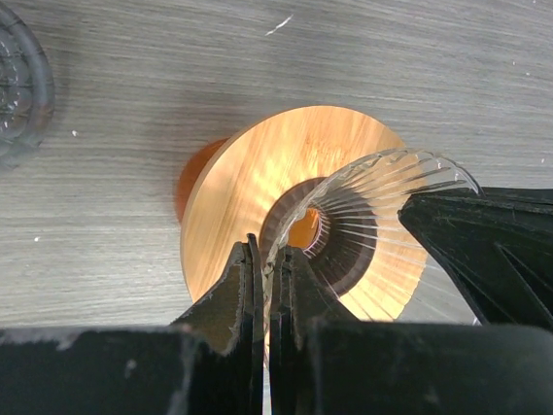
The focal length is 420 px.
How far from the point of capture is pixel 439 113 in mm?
369

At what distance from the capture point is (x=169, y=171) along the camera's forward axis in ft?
0.97

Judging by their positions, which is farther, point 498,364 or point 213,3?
point 213,3

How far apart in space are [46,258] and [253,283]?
229mm

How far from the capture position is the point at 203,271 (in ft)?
0.55

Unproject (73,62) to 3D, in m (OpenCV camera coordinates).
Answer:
(-0.127, -0.091, 0.260)

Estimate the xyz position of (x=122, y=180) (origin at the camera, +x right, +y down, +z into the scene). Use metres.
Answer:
(-0.104, -0.019, 0.285)

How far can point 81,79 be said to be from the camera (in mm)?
263

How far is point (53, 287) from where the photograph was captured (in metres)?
0.28

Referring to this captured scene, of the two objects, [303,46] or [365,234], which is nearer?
[365,234]

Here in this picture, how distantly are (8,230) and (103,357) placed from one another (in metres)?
0.28

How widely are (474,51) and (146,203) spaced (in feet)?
1.02

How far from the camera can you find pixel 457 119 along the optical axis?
377 millimetres

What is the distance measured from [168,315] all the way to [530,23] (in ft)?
1.35

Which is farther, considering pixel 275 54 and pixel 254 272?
pixel 275 54

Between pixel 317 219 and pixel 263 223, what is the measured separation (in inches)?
1.41

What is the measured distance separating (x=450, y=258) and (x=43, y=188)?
24.4 centimetres

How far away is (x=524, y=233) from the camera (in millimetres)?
129

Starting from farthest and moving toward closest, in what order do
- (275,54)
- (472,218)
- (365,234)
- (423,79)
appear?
1. (423,79)
2. (275,54)
3. (365,234)
4. (472,218)

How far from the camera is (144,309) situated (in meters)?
0.31

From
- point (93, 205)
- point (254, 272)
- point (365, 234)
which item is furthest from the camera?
point (93, 205)

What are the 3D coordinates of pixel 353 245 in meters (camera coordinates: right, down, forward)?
(0.036, 0.018, 0.196)

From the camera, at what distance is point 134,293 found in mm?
303
